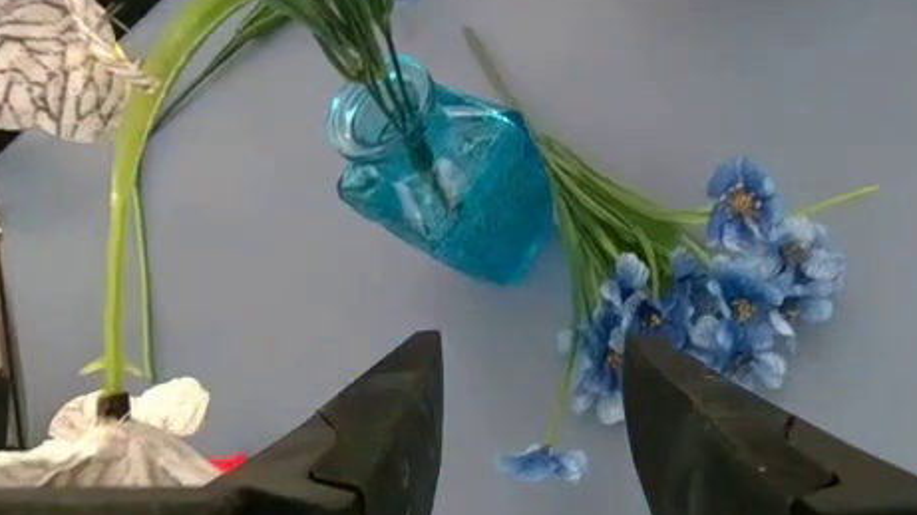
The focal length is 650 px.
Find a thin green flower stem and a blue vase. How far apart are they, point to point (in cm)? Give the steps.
Thin green flower stem: pixel (826, 205), depth: about 28.5 cm
Blue vase: pixel (446, 179), depth: about 26.2 cm
Difference across the image: about 16.8 cm
Depth difference = 28.5 - 26.2 = 2.3 cm
Straight-line distance = sqrt(difference across the image^2 + depth difference^2) = sqrt(16.8^2 + 2.3^2) = 17.0 cm
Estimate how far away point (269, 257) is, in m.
0.417
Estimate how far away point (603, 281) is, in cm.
30.0
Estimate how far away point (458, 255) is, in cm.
27.9
